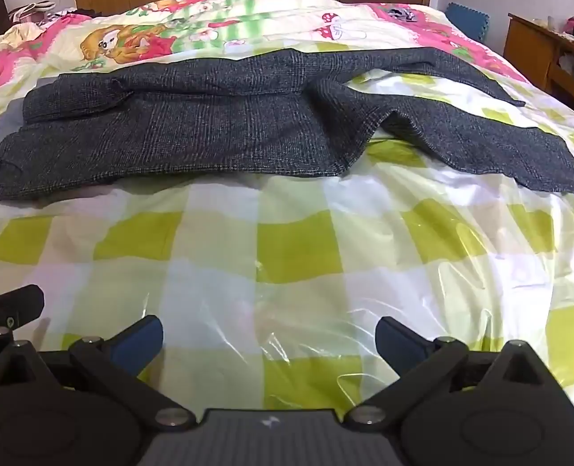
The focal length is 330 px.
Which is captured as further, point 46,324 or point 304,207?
point 304,207

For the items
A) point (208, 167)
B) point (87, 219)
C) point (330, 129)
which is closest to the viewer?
point (87, 219)

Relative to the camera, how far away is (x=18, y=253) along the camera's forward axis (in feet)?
0.613

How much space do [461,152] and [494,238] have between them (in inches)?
5.12

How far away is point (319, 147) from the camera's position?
1.036 feet

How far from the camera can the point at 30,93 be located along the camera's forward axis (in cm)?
32.1

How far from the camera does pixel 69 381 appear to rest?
0.233ft

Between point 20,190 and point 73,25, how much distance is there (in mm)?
1032

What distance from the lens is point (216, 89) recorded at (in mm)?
356

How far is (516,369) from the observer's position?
0.072 meters

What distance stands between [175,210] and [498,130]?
0.403 meters

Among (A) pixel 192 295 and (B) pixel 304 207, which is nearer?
(A) pixel 192 295

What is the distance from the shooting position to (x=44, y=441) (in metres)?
0.037

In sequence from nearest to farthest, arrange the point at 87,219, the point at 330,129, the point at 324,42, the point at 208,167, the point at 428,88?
the point at 87,219, the point at 208,167, the point at 330,129, the point at 428,88, the point at 324,42

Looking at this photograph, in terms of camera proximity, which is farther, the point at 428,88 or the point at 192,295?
the point at 428,88

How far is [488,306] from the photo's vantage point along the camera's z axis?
172 mm

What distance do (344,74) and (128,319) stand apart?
0.389 m

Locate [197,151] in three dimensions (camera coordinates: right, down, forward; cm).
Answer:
(-8.1, -7.5, 29.2)

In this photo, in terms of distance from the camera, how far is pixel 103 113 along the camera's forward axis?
0.340 m

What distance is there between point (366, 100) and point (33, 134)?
37.5cm

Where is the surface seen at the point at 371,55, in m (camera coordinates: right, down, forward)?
(0.122, -0.253, 0.417)

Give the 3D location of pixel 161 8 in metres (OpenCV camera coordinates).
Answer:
(-0.405, -0.754, 0.865)

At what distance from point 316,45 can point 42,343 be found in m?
0.577
